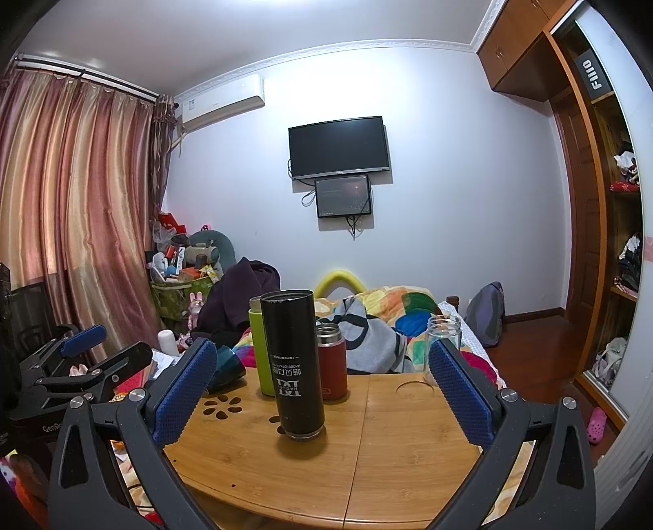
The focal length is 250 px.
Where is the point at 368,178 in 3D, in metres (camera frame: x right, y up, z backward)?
(0.346, 0.662, -1.713)

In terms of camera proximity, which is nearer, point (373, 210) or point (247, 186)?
point (373, 210)

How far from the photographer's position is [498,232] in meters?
1.599

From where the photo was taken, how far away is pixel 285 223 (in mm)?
1945

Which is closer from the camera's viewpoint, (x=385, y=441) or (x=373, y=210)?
(x=385, y=441)

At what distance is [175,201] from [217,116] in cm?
91.4

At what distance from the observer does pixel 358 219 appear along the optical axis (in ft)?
5.999

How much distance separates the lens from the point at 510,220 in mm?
1559

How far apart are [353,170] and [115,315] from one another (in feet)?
6.839

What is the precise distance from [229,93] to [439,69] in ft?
5.921

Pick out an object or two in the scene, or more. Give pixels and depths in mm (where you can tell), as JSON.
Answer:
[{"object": "clear glass jar", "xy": [443, 332]}, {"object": "red flask", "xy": [331, 361], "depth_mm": 380}, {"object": "colourful blanket", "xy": [390, 319]}]

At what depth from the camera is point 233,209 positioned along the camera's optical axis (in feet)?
6.596

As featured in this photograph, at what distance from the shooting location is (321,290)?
1.956 meters

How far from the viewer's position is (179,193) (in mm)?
2095

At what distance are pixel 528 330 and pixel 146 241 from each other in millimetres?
3376

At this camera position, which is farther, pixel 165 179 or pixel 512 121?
pixel 165 179

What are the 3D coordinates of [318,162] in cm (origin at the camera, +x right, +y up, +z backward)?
(-1.9, 80.0, -174.7)

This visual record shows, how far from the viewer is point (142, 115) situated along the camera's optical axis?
62.91 inches
